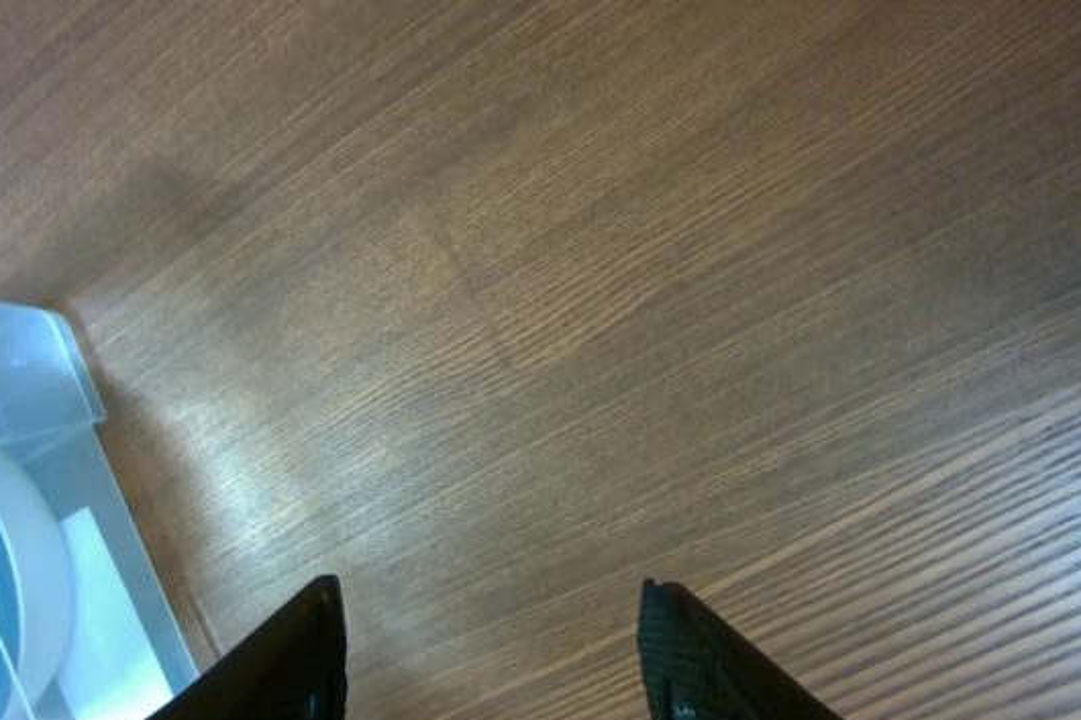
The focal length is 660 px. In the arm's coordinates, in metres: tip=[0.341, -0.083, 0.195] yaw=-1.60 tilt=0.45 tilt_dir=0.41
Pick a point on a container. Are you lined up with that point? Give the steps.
Container: pixel (23, 641)
Where the gripper would land: (605, 430)
Error right in the picture ≈ -0.259 m
Error up in the picture ≈ -0.098 m
Picture right, in the arm's axes = (cos(yaw), sin(yaw)) = (cos(-1.60), sin(-1.60)) = (-0.029, -1.000)
Picture up, in the arm's axes = (-sin(yaw), cos(yaw)) = (1.000, -0.029)
Move = error right × picture right + error up × picture up = -0.259 × (-0.029, -1.000) + (-0.098) × (1.000, -0.029) = (-0.090, 0.262) m
New position = tip + move = (0.341, -0.083) + (-0.090, 0.262) = (0.251, 0.179) m
Distance to move = √((-0.090)² + 0.262²) = 0.277 m
Lined up (within 0.02 m)? 0.277 ≥ 0.02, so no
